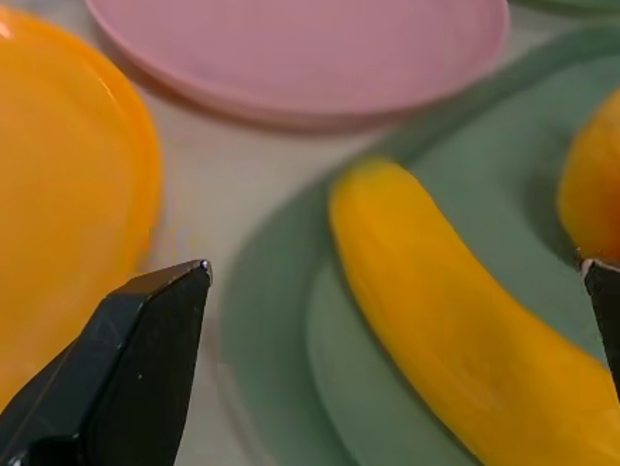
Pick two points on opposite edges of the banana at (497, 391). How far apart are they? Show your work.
True size ≈ 3.8 cm
Opposite edges: (454, 436), (557, 332)
Apparent size = sqrt((557 - 454)^2 + (436 - 332)^2) = 146 px
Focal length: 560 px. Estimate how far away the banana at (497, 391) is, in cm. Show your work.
Depth = focal length * true size / apparent size = 560 * 3.8 / 146 = 14.6 cm
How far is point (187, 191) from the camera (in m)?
0.200
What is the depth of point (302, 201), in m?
0.198
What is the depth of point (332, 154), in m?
0.215
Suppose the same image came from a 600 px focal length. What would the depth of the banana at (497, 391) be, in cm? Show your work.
Depth = focal length * true size / apparent size = 600 * 3.8 / 146 = 15.6 cm
